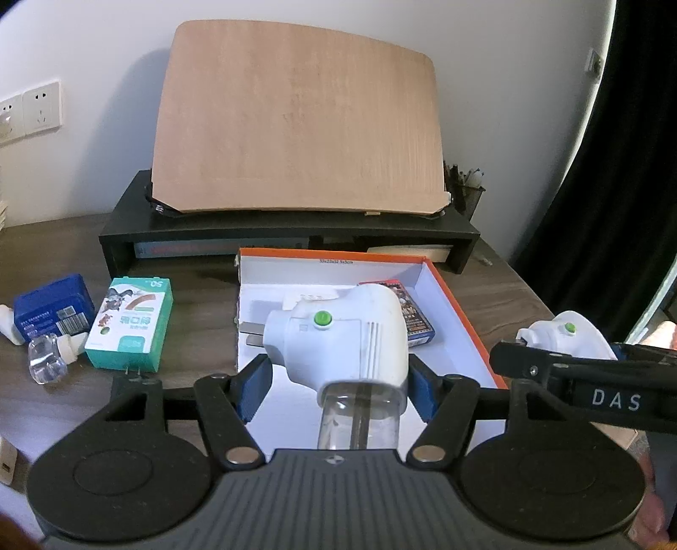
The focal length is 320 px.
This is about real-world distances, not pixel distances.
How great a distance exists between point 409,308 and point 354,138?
22.2cm

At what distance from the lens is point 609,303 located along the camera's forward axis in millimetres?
561

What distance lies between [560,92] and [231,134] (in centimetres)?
75.5

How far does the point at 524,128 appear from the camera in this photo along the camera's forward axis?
570 mm

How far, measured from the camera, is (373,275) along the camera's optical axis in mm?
384

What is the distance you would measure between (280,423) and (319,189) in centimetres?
25.3

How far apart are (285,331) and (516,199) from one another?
0.799m

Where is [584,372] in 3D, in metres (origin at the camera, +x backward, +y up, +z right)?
(-0.096, -0.034, 0.100)

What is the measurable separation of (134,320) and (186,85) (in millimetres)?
276

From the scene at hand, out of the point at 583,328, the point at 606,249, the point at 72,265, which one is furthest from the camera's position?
the point at 606,249

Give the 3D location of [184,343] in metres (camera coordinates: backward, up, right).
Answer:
(-0.280, -0.053, -0.150)

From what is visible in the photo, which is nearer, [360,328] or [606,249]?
[360,328]

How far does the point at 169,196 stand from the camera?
29.4 centimetres

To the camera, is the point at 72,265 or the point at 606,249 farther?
the point at 606,249

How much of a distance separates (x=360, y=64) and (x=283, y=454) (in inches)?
18.04

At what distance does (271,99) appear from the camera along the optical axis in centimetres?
32.9

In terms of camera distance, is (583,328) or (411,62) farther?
(411,62)

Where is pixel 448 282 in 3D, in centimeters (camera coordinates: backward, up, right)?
(-44.4, 0.9, 16.1)

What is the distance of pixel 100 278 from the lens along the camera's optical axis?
0.315 meters

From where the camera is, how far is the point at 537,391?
0.079m

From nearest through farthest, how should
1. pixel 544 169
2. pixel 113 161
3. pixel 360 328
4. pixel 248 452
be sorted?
pixel 248 452 < pixel 360 328 < pixel 113 161 < pixel 544 169

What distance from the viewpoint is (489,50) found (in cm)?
43.2

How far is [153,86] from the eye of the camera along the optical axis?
1.111 feet
